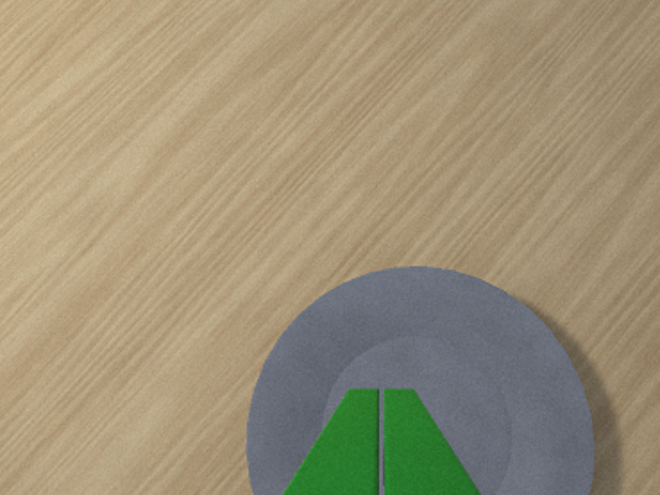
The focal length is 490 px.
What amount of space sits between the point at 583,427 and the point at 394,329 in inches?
5.92

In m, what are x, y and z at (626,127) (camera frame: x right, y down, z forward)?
(0.249, -0.100, 0.400)

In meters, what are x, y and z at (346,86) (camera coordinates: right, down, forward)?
(0.016, -0.144, 0.458)

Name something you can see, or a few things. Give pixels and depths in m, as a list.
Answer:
- plate (460, 377): 0.357 m

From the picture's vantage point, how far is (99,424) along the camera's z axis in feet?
1.310

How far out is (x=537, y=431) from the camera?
1.085ft

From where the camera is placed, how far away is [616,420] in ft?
1.089

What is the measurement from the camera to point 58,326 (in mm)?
432

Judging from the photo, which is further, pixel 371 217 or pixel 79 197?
pixel 79 197

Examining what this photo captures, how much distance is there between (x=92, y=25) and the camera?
1.731 feet

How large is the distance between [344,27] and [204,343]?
31.3cm

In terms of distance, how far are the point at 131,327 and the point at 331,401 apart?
0.586 ft

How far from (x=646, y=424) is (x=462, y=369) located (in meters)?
0.137

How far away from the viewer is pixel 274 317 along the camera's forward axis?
40.2 centimetres

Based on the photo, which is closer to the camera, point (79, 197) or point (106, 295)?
point (106, 295)

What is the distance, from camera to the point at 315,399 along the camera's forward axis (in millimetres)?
369

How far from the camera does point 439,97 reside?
438mm
